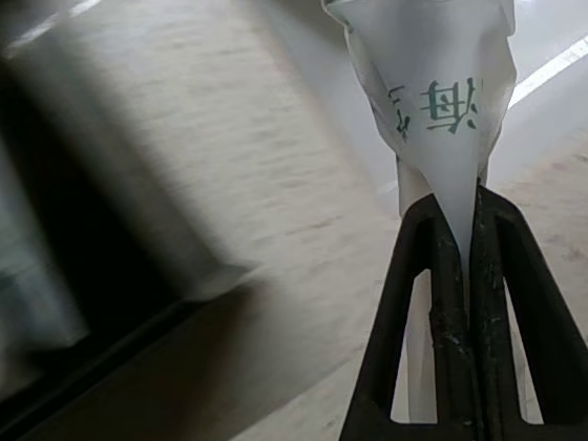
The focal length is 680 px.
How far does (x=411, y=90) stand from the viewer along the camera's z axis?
0.12m

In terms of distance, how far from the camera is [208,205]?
0.23m

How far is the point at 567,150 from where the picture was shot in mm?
203

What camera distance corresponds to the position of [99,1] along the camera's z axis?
23.3cm

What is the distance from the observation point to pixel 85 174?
23.2 cm

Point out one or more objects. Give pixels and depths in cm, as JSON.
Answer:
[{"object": "long thin white packet", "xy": [437, 86], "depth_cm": 11.4}]

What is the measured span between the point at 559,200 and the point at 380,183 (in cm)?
5.8

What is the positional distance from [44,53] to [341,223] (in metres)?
0.11

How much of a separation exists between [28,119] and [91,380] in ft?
0.29

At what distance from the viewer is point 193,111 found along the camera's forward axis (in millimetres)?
230

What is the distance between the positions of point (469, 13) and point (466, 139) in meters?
0.02

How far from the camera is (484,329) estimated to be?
9.3 cm

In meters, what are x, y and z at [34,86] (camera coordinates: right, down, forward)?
(-0.081, -0.043, 0.235)

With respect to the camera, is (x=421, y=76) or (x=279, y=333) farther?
(x=279, y=333)

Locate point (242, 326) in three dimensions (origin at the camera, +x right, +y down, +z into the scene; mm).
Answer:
(-16, 35, 233)

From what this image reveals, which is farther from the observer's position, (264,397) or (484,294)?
(264,397)

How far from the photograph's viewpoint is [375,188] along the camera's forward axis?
22.2cm
